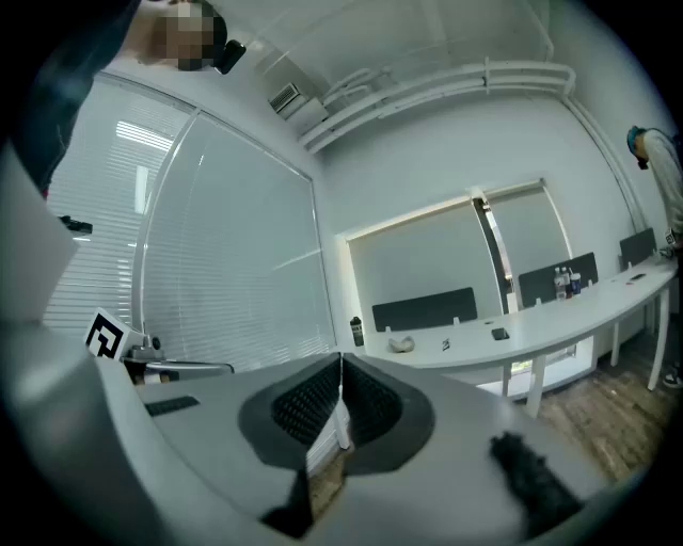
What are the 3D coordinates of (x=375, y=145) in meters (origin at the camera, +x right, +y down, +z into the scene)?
(0.355, -1.445, 1.520)

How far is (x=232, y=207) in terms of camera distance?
2.678 ft

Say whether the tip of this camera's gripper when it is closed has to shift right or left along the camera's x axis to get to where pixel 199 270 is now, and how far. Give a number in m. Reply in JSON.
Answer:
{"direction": "left", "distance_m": 0.686}

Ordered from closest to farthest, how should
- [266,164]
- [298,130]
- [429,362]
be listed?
[429,362] → [266,164] → [298,130]

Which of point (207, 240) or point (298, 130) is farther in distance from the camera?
point (298, 130)

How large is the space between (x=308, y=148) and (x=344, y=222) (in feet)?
3.318

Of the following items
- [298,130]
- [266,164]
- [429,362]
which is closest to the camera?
[429,362]

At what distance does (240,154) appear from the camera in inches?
35.40

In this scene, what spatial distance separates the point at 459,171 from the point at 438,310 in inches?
47.66

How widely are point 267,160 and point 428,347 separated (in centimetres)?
176.5

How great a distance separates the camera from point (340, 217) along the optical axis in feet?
5.338

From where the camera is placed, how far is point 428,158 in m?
1.225

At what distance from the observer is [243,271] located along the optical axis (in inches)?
32.04

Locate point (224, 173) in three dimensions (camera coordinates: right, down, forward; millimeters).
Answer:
(-758, -639, 790)

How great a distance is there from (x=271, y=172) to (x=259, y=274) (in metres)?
0.868

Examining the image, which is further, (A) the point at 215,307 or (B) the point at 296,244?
(B) the point at 296,244

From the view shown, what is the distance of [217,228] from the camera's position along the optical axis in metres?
0.727

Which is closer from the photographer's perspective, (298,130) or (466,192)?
(466,192)

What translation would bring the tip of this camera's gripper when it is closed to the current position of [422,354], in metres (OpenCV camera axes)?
(0.402, 0.357, 0.608)

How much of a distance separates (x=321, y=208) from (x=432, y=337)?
147.3 centimetres

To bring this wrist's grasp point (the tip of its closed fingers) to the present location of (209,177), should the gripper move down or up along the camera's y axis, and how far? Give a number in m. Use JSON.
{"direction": "up", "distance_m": 0.624}

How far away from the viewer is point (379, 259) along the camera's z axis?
154.4cm

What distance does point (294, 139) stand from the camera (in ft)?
4.655

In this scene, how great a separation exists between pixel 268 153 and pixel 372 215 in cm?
109.5

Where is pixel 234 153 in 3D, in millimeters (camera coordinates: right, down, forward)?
(-778, -858, 855)

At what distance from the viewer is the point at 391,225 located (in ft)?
4.963

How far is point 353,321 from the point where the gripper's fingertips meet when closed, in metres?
1.048
